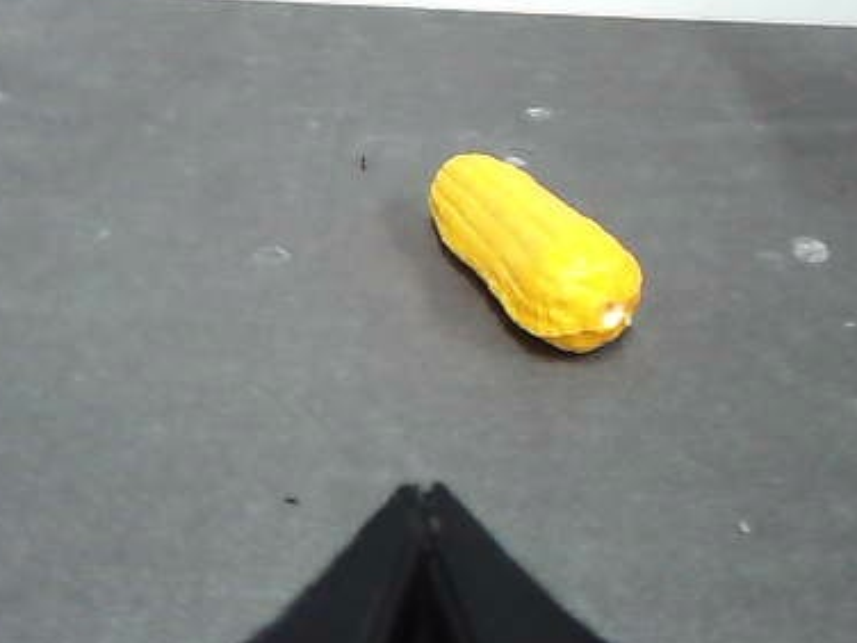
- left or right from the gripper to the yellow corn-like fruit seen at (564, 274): right
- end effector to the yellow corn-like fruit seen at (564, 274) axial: 238 millimetres
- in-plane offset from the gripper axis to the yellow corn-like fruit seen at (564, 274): 49 millimetres to the right / 44 millimetres down
